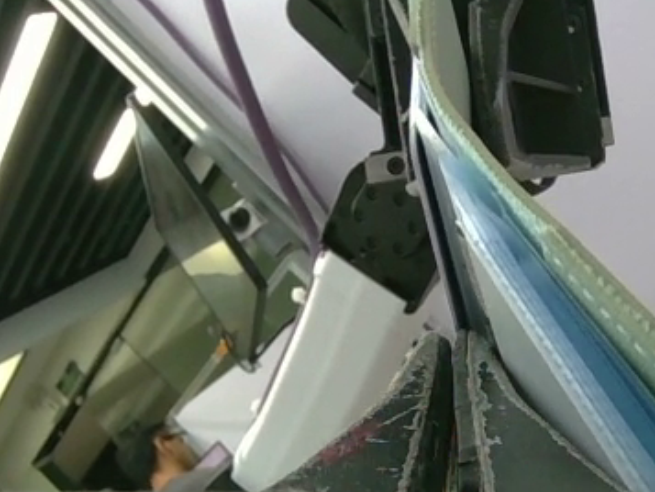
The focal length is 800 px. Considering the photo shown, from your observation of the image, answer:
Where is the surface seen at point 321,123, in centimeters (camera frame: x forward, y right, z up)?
(78.5, -0.3, 11.9)

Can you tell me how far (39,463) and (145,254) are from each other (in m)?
1.315

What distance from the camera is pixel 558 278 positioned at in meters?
0.105

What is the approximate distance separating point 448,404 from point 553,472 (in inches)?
1.37

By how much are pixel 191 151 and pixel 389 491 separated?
0.799m

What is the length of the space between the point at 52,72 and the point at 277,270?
109.80 inches

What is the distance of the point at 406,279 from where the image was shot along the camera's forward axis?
369 millimetres

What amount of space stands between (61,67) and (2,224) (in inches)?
36.81

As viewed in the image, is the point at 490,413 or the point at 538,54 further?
the point at 538,54

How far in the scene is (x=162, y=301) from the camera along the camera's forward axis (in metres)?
4.769

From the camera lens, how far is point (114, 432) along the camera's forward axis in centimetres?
479.0

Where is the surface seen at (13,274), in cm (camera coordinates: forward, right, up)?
(435.2, -154.8, -14.2)

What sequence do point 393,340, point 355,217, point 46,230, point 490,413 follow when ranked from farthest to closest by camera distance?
point 46,230 > point 393,340 > point 355,217 > point 490,413

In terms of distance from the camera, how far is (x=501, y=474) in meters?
0.080

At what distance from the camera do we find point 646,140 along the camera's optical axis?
0.614m

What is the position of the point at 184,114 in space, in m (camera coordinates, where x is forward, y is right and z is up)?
(0.838, -0.140, 0.132)

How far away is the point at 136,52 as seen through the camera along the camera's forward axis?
33.17 inches

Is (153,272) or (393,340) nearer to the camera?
(393,340)

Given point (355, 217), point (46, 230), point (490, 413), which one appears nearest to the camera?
point (490, 413)

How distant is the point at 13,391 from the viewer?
15.948 feet

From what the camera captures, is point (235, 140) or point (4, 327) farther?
point (4, 327)

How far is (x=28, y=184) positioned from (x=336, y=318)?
3683 millimetres

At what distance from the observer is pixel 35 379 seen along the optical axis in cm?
483.9
